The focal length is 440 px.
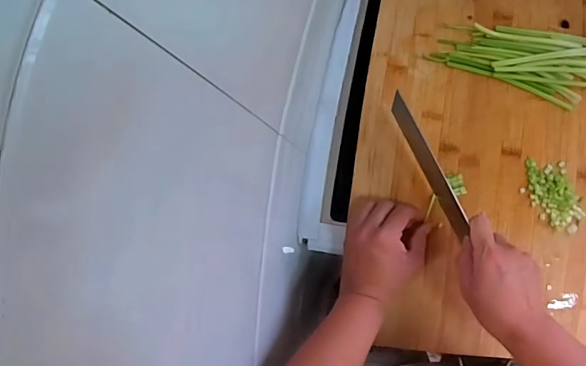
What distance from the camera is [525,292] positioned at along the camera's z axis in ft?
1.087

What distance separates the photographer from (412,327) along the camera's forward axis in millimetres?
469

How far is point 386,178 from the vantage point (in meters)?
0.496

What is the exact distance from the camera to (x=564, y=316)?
419 millimetres

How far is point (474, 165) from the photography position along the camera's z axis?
0.473 m

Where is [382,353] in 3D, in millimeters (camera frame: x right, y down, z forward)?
(116, 233, 559)

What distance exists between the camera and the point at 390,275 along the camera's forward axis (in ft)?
1.365

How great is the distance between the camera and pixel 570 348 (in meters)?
0.292

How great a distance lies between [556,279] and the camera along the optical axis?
433mm

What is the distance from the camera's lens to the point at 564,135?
0.448m

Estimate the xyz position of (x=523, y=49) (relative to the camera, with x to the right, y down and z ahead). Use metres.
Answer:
(0.266, -0.174, 0.464)
